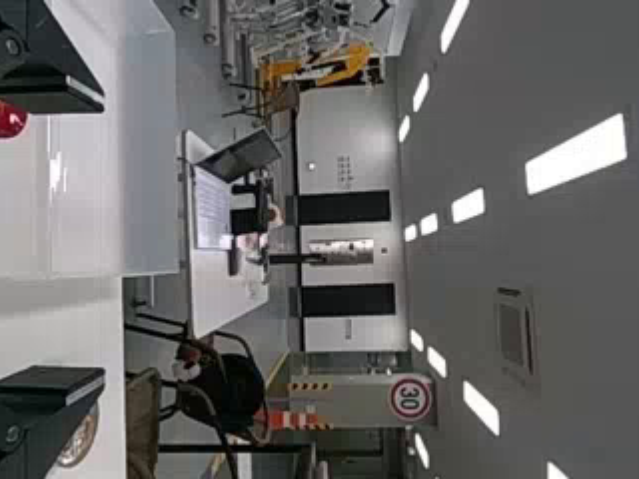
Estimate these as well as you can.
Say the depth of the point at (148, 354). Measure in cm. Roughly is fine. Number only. 241
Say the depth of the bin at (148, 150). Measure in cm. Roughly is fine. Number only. 58
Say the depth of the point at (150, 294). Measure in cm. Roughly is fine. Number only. 232
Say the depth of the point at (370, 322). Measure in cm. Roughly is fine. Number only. 745
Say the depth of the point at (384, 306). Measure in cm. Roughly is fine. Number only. 744
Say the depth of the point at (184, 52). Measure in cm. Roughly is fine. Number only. 320
